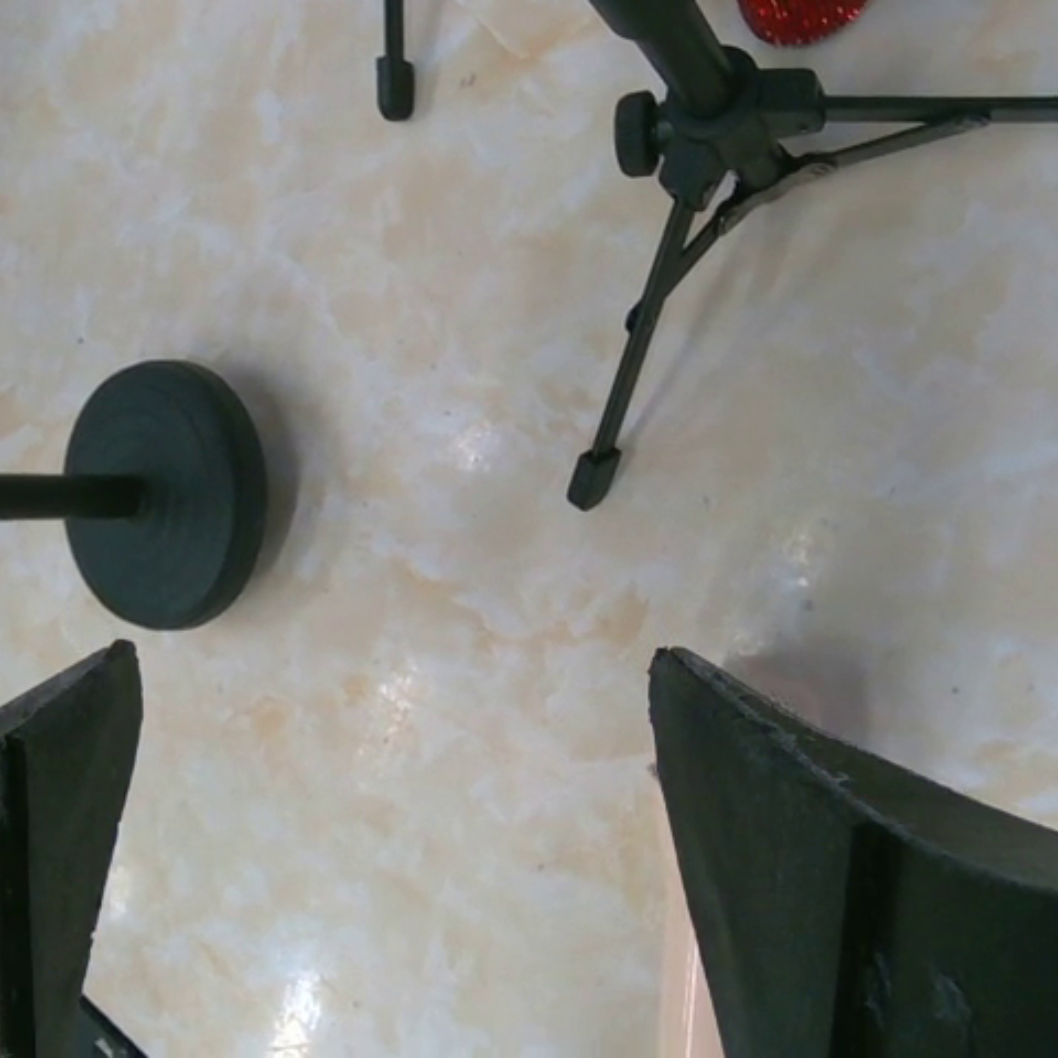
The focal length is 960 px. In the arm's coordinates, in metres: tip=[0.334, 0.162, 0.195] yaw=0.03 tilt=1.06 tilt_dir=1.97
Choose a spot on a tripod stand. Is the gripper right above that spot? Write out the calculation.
Tripod stand: at (695, 133)
Where the gripper would land: (704, 640)
Offset right in the picture ≈ 0.022 m
Offset up in the picture ≈ 0.126 m
Picture right, in the arm's axes = (cos(yaw), sin(yaw)) = (cos(0.03), sin(0.03)) = (1.000, 0.030)
Picture up, in the arm's axes = (-sin(yaw), cos(yaw)) = (-0.030, 1.000)
Move = offset right × picture right + offset up × picture up = 0.022 × (1.000, 0.030) + 0.126 × (-0.030, 1.000) = (0.018, 0.127) m
Target = tip + move = (0.334, 0.162) + (0.018, 0.127) = (0.352, 0.289) m
Distance to move = √(0.018² + 0.127²) = 0.128 m
Lined up (within 0.02 m)? 0.128 ≥ 0.02, so no
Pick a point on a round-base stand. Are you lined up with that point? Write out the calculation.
Round-base stand: at (155, 497)
Where the gripper would land: (704, 640)
Offset right in the picture ≈ -0.204 m
Offset up in the picture ≈ 0.053 m
Picture right, in the arm's axes = (cos(yaw), sin(yaw)) = (cos(0.03), sin(0.03)) = (1.000, 0.030)
Picture up, in the arm's axes = (-sin(yaw), cos(yaw)) = (-0.030, 1.000)
Move = offset right × picture right + offset up × picture up = -0.204 × (1.000, 0.030) + 0.053 × (-0.030, 1.000) = (-0.206, 0.047) m
Target = tip + move = (0.334, 0.162) + (-0.206, 0.047) = (0.128, 0.209) m
Distance to move = √((-0.206)² + 0.047²) = 0.211 m
Lined up (within 0.02 m)? 0.211 ≥ 0.02, so no
